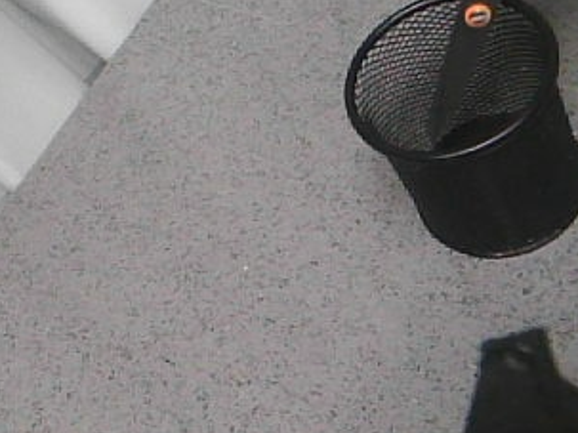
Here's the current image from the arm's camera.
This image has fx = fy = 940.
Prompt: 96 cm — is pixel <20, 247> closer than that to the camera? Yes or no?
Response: yes

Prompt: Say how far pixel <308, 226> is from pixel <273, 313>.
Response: 5.2 cm

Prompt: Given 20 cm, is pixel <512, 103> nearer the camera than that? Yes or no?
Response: no

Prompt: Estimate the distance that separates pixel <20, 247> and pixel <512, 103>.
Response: 31.3 cm

